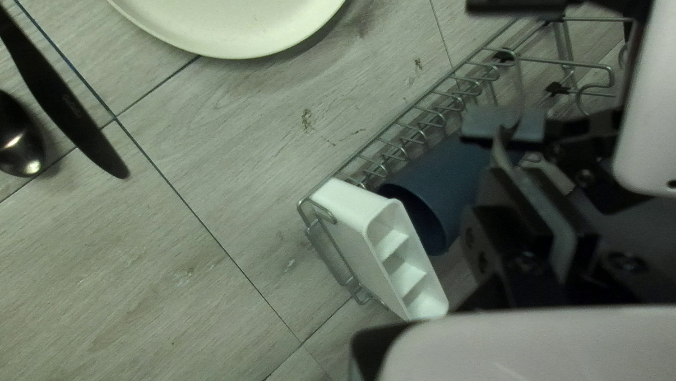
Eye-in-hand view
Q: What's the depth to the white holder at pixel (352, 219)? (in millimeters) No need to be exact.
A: About 402 mm.
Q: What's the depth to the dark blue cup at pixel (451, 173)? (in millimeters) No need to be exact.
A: About 457 mm.
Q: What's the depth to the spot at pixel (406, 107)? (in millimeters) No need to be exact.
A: About 511 mm.
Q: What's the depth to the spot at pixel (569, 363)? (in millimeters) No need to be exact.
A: About 75 mm.
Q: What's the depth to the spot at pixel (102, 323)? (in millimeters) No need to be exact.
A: About 393 mm.
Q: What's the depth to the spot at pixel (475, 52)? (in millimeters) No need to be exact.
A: About 542 mm.
